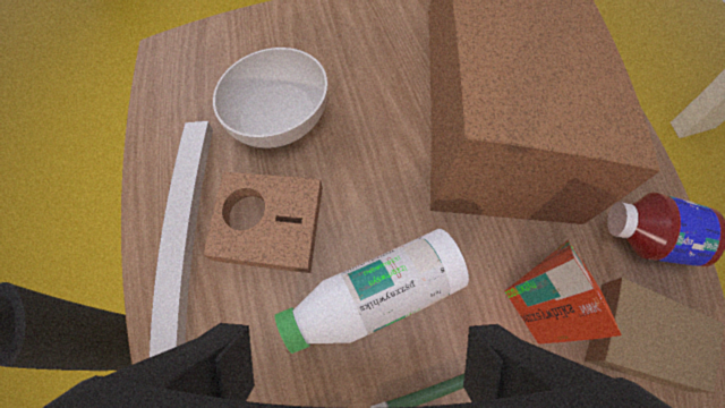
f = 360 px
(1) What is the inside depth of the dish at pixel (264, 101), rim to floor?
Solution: 3.6 centimeters
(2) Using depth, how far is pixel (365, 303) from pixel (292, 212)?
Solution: 9.5 centimeters
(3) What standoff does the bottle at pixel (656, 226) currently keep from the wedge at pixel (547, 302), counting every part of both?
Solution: 3.6 centimeters
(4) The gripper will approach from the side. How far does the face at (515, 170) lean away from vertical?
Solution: 0°
